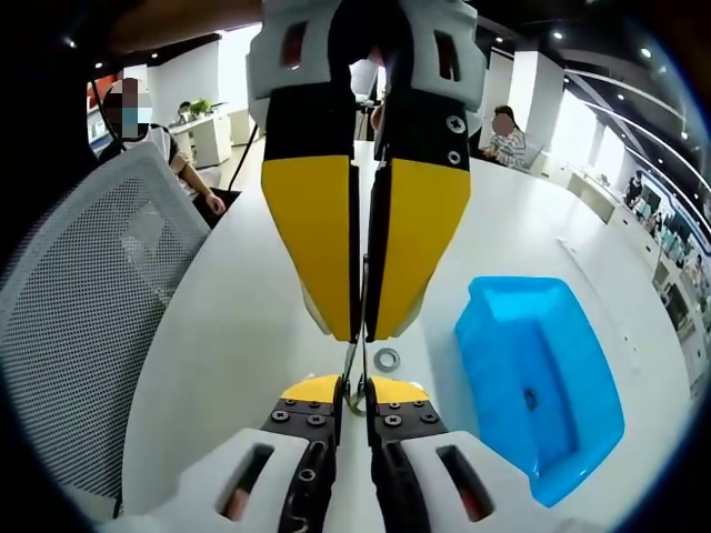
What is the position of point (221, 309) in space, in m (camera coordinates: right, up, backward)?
(-0.119, -0.033, -0.180)

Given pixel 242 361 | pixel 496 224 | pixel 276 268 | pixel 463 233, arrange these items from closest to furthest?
pixel 242 361
pixel 276 268
pixel 463 233
pixel 496 224

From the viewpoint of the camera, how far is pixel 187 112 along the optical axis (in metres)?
2.21

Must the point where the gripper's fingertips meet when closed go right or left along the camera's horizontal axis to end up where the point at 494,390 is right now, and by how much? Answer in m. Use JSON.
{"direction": "right", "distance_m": 0.081}

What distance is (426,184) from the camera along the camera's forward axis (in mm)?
49

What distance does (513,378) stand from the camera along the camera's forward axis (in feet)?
0.32

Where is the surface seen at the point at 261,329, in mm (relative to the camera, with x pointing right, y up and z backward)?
(-75, -45, -171)

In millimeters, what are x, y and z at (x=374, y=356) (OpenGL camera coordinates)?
(13, -62, -162)

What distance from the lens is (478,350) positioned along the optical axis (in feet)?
0.46

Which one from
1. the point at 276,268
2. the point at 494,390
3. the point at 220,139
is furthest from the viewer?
the point at 220,139

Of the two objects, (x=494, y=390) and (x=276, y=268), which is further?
(x=276, y=268)

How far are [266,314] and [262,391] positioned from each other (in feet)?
0.21

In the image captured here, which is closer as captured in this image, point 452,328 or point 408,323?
point 408,323

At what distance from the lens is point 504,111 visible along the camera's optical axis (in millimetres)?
1341

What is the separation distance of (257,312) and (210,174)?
975 millimetres

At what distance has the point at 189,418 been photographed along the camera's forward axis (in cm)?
10.8

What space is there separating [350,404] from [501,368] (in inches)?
3.78

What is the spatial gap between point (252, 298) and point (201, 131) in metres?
3.44

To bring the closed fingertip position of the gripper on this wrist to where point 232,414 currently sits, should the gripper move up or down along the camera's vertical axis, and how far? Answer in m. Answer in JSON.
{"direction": "down", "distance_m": 0.033}

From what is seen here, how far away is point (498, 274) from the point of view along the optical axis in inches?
9.33

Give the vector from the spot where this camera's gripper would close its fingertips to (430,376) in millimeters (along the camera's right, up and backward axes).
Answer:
(49, -14, -26)

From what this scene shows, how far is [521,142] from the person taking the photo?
1.44 m

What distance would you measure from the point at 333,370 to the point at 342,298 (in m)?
0.12

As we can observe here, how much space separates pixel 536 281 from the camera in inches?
6.21

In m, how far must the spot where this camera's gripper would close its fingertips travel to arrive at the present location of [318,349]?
0.05

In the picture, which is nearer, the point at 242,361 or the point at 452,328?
the point at 242,361

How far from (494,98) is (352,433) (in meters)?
4.65
